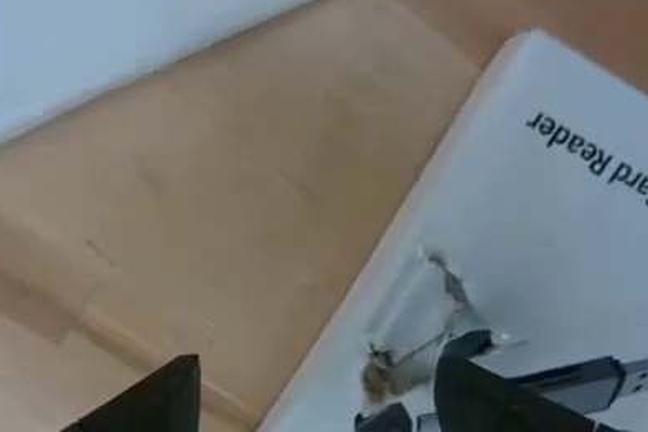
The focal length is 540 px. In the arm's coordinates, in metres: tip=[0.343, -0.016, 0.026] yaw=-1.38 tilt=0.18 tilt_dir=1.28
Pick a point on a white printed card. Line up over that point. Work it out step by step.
White printed card: pixel (597, 231)
Spot straight below the gripper: (323, 364)
Error right in the image ≈ 0.052 m
Error up in the image ≈ 0.031 m
Image right, in the arm's axes = (cos(yaw), sin(yaw)) = (cos(-1.38), sin(-1.38)) = (0.190, -0.982)
Image up, in the arm's axes = (-sin(yaw), cos(yaw)) = (0.982, 0.190)
Move = error right · image right + error up · image up = 0.052 · (0.190, -0.982) + 0.031 · (0.982, 0.190) = (0.040, -0.045) m
Target = tip + move = (0.343, -0.016) + (0.040, -0.045) = (0.383, -0.061) m
Distance to move = √(0.040² + (-0.045)²) = 0.060 m
Lined up before moving (within 0.02 m)? 0.060 ≥ 0.02, so no
